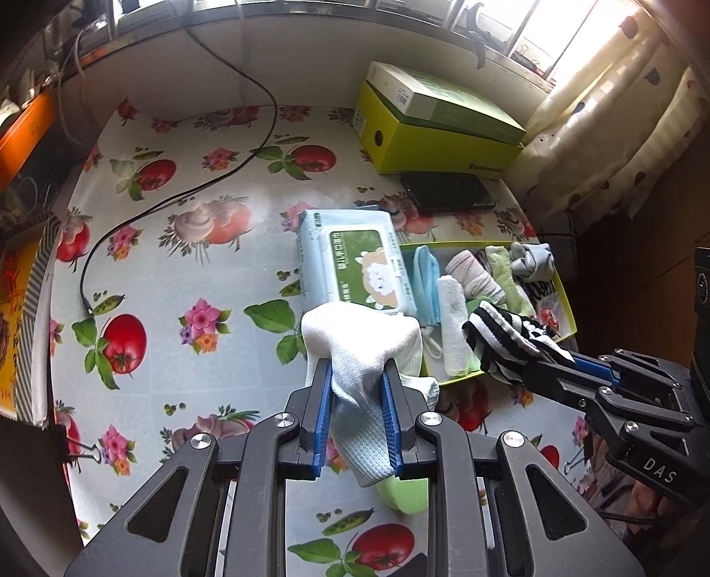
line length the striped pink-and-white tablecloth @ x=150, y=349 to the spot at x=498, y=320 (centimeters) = not visible
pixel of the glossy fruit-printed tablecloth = x=186, y=275
